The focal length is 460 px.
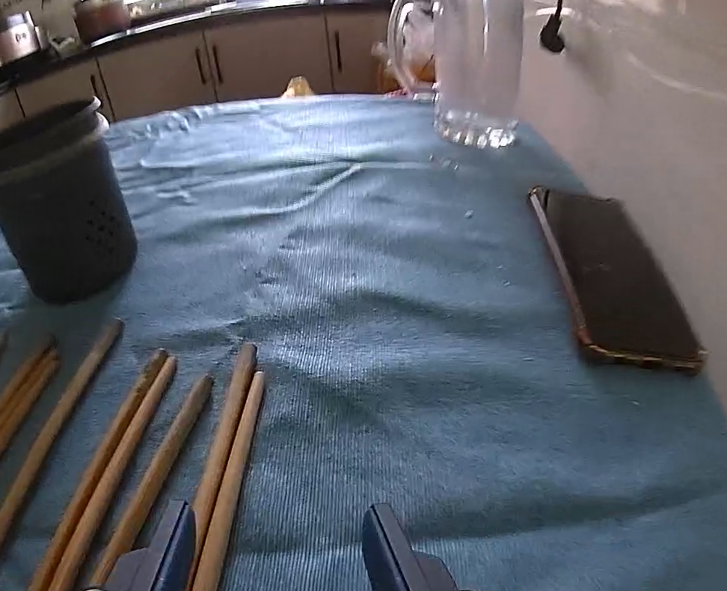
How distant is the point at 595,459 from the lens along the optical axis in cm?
15.8

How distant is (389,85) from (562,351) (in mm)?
1120

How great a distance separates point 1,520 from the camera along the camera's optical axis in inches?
4.66

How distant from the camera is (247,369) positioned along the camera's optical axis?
186 mm

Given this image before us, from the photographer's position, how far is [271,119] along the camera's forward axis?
0.448 m

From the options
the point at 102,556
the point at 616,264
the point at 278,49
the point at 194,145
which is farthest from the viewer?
the point at 278,49

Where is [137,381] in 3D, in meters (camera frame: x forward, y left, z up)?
(0.175, 0.095, -0.034)

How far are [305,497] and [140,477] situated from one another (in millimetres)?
64

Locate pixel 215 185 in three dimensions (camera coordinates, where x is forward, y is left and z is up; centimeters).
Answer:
(32.7, 10.7, 8.6)

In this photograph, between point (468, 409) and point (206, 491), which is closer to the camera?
point (206, 491)

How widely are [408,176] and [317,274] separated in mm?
136

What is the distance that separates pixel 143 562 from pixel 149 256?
0.710 feet

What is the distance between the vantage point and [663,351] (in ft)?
0.640

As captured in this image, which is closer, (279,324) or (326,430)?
(326,430)

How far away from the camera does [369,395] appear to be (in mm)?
180

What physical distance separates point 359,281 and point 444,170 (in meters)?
0.158

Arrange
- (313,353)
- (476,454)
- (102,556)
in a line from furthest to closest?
(313,353), (476,454), (102,556)

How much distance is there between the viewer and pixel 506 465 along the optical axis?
156 mm

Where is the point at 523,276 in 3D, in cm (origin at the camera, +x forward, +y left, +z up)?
(24.6, -8.9, 1.4)

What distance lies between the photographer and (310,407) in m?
0.175

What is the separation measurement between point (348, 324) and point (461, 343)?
5.3 cm

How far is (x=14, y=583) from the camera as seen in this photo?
104 mm

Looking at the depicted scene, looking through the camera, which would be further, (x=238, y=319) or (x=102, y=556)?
(x=238, y=319)
